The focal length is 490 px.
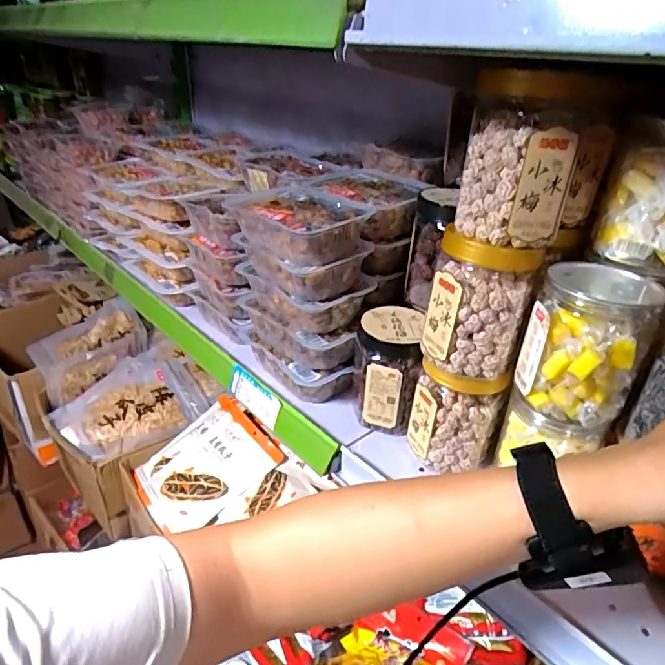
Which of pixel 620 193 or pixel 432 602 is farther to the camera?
pixel 432 602

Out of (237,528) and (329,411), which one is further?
(329,411)

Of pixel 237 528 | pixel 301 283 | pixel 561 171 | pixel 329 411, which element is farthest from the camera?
pixel 329 411

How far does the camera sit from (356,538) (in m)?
0.296

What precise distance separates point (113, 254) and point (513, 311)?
2.519ft

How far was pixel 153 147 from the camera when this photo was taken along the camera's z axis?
0.889 m

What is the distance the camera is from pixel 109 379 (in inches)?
44.15

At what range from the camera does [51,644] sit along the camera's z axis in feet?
0.759

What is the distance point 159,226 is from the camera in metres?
0.786

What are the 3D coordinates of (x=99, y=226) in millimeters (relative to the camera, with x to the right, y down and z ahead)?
(-449, -203, 936)

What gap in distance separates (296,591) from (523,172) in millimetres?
323

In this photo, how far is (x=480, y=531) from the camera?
271 mm

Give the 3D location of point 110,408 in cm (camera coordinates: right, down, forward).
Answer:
(-46.1, 15.8, 101.1)

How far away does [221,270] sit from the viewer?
650mm

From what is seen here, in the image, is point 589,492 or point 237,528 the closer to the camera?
point 589,492

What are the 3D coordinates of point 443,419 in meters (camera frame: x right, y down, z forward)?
(0.110, 0.087, 0.482)

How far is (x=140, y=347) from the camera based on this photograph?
1.248 m

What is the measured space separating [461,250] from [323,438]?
0.827 ft

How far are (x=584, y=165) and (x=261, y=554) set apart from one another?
0.401 meters

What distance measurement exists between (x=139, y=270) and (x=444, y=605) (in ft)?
2.437

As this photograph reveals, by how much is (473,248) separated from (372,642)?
2.113 feet

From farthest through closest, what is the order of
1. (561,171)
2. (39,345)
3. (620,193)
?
(39,345) > (620,193) > (561,171)

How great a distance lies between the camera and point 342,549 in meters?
0.294
